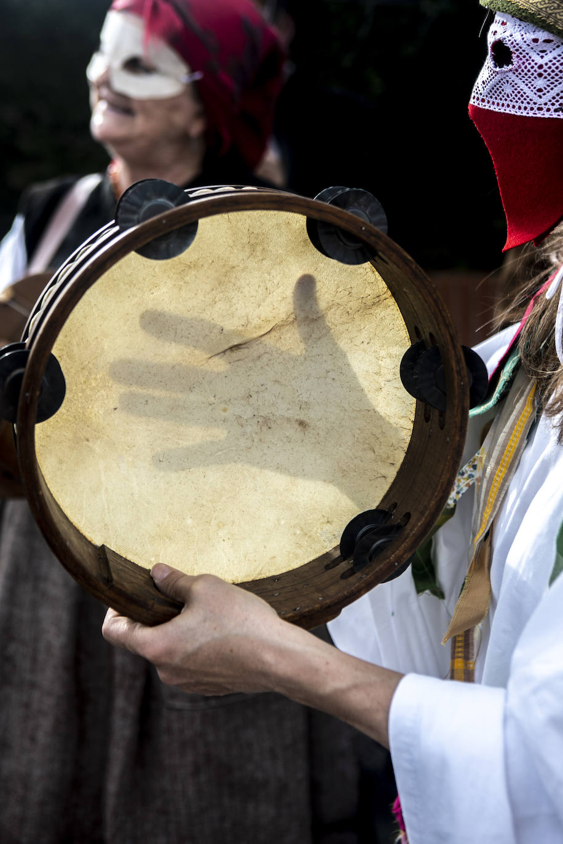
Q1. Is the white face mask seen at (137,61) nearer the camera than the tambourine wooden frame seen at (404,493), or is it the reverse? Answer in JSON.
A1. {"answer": "tambourine wooden frame"}

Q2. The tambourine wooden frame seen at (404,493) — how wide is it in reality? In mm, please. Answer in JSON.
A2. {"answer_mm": 296}

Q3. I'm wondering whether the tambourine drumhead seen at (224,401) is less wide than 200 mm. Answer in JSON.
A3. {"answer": false}

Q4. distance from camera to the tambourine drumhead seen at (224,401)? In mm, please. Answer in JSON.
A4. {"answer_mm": 817}

